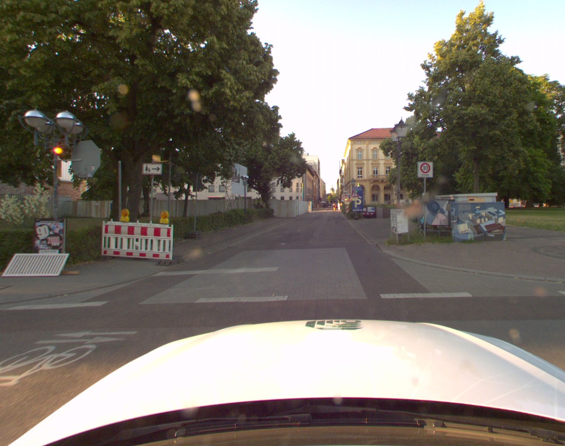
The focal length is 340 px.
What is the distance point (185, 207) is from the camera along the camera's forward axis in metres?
40.2

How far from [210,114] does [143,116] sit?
2198 mm

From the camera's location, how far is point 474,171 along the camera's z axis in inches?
946

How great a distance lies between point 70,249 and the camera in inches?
389

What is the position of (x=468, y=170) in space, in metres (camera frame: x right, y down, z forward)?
(15.64, -4.26, 26.31)

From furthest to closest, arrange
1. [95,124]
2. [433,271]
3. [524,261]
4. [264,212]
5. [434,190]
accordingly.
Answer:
[434,190] > [264,212] > [95,124] > [524,261] > [433,271]

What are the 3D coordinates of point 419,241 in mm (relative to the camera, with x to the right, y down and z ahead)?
(4987, 683, 11840)

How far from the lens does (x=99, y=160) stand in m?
8.83

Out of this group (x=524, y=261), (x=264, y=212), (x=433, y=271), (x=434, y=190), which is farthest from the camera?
(x=434, y=190)

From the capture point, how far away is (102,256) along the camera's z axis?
10644 millimetres

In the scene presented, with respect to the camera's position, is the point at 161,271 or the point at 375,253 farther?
the point at 375,253

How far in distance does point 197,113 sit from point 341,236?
8.69m

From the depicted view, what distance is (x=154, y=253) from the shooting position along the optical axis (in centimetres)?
1039

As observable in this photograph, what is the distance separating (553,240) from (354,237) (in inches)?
321

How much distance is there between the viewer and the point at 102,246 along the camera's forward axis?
10.7m

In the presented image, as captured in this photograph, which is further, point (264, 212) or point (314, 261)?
point (264, 212)

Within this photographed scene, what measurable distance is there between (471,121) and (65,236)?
2089 centimetres

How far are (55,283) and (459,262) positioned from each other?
30.1 feet

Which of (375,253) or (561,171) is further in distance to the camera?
(561,171)

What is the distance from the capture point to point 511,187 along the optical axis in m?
30.6

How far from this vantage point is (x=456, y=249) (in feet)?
33.2

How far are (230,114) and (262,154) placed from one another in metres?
22.4

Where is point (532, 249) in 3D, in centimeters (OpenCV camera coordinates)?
(758, 81, 945)
